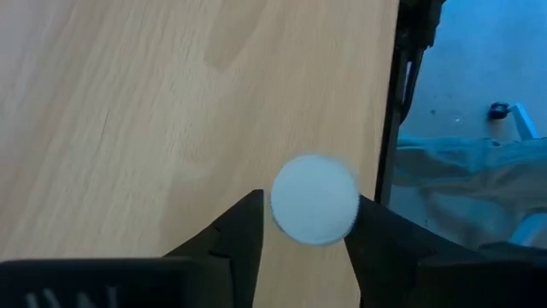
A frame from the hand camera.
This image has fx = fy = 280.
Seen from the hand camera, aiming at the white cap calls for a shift up.
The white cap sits 0.085 m from the camera.
